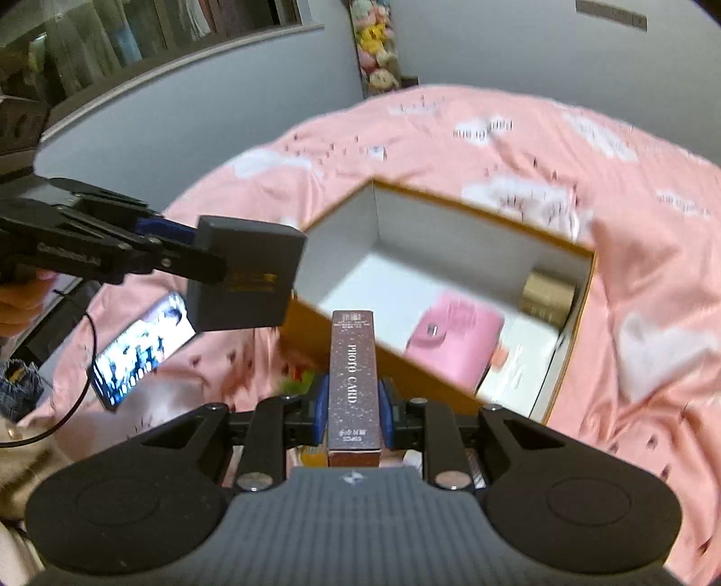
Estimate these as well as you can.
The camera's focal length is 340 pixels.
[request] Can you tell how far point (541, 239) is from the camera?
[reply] The depth is 32.9 cm.
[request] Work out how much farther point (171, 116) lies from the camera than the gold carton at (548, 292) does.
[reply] 83.4 cm farther.
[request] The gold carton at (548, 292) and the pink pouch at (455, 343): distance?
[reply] Estimated: 12.7 cm.
